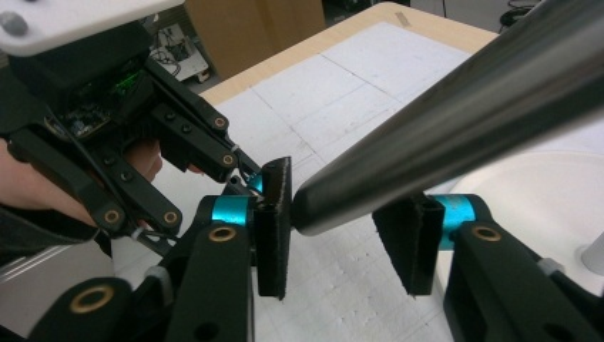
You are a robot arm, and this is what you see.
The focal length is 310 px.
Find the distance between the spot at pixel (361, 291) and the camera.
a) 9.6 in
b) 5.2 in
a

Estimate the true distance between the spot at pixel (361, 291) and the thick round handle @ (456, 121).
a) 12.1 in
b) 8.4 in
b

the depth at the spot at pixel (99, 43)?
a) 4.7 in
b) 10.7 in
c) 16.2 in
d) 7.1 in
a

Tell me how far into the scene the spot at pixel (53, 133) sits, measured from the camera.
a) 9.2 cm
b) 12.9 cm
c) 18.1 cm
b

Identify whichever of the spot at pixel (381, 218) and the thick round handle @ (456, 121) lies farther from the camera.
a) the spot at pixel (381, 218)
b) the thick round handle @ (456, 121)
a

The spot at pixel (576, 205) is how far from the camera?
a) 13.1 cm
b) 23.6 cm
b

